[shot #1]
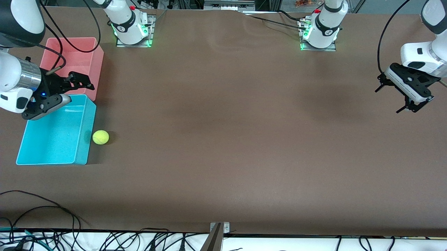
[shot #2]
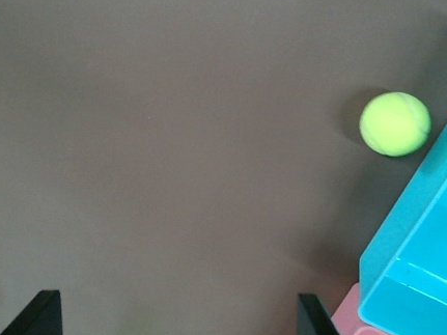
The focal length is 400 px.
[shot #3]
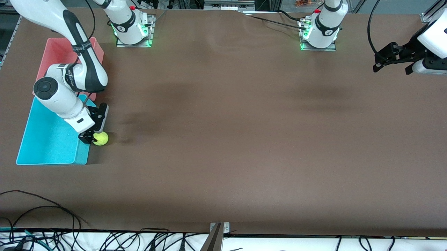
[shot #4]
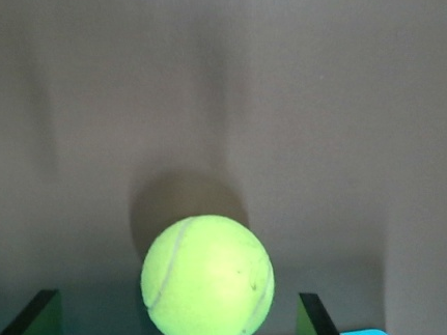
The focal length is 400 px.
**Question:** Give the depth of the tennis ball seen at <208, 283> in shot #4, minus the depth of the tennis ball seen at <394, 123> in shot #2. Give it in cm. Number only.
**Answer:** -23.1

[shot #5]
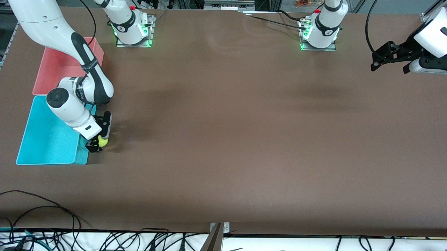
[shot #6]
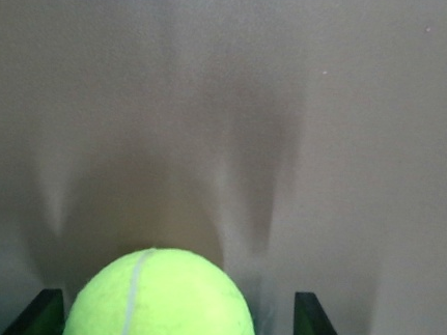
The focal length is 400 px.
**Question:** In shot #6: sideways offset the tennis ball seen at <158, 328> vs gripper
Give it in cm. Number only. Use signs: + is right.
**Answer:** -0.6

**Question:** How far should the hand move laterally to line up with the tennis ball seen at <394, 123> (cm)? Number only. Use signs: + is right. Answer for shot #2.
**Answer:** 20.4

